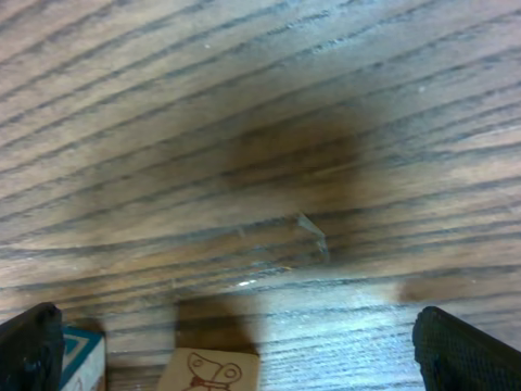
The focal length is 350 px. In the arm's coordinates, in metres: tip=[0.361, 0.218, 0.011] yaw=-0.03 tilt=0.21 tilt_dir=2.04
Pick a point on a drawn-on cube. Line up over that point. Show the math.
Drawn-on cube: at (210, 371)
Where the gripper would land: (252, 290)
Offset right in the picture ≈ -0.012 m
Offset up in the picture ≈ -0.024 m
Picture right, in the arm's axes = (cos(yaw), sin(yaw)) = (cos(-0.03), sin(-0.03)) = (1.000, -0.030)
Picture up, in the arm's axes = (-sin(yaw), cos(yaw)) = (0.030, 1.000)
Move = offset right · picture right + offset up · picture up = -0.012 · (1.000, -0.030) + (-0.024) · (0.030, 1.000) = (-0.013, -0.024) m
New position = tip + move = (0.361, 0.218) + (-0.013, -0.024) = (0.348, 0.194) m
Distance to move = √((-0.013)² + (-0.024)²) = 0.027 m
Already lined up (within 0.02 m)? 0.027 ≥ 0.02, so no
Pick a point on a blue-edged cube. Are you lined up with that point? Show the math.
Blue-edged cube: at (83, 353)
Where the gripper would land: (252, 290)
Offset right in the picture ≈ -0.053 m
Offset up in the picture ≈ -0.020 m
Picture right, in the arm's axes = (cos(yaw), sin(yaw)) = (cos(-0.03), sin(-0.03)) = (1.000, -0.030)
Picture up, in the arm's axes = (-sin(yaw), cos(yaw)) = (0.030, 1.000)
Move = offset right · picture right + offset up · picture up = -0.053 · (1.000, -0.030) + (-0.020) · (0.030, 1.000) = (-0.054, -0.018) m
New position = tip + move = (0.361, 0.218) + (-0.054, -0.018) = (0.307, 0.200) m
Distance to move = √((-0.054)² + (-0.018)²) = 0.057 m
Lined up (within 0.02 m)? 0.057 ≥ 0.02, so no
